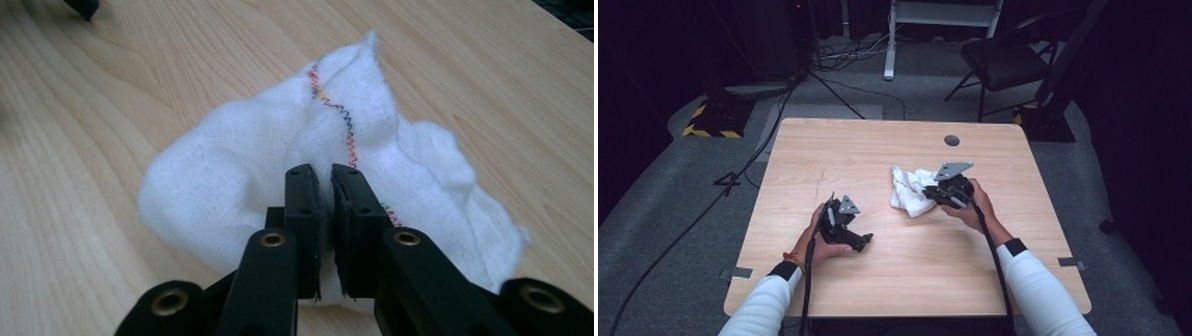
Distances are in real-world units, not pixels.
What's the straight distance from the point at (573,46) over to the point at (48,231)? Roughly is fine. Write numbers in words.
Three hundred ninety-nine millimetres
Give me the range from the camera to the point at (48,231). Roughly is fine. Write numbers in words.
One hundred forty millimetres
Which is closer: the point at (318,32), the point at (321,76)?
The point at (321,76)
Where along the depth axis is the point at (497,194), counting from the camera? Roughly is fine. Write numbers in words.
One hundred eighty millimetres
